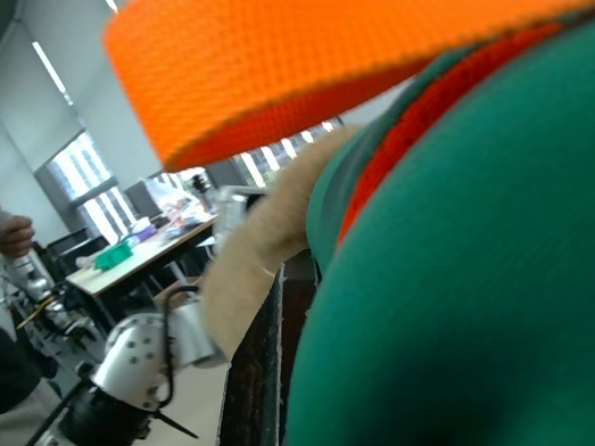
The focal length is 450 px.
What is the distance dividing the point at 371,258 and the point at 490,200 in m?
0.02

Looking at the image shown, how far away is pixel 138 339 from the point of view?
355 millimetres

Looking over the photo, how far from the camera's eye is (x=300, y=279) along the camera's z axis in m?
0.08

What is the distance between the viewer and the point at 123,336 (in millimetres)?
357

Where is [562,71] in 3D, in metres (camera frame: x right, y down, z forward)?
(0.031, -0.018, 0.053)

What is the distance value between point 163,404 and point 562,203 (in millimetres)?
371

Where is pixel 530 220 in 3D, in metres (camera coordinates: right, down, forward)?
(0.027, 0.000, 0.053)

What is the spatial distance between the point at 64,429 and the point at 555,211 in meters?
0.39

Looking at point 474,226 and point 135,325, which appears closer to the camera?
point 474,226

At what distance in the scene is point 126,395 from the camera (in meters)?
0.34

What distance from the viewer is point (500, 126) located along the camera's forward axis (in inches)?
2.09

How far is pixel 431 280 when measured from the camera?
2.20 inches

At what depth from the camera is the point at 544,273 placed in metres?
0.05

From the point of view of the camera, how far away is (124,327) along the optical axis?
0.37 meters

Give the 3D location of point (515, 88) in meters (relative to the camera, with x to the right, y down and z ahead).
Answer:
(0.026, -0.016, 0.054)

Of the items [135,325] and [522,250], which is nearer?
[522,250]

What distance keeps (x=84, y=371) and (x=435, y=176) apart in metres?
0.39

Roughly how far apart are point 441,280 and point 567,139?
2.2 cm

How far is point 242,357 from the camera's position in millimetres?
74

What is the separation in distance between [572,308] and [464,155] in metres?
0.02
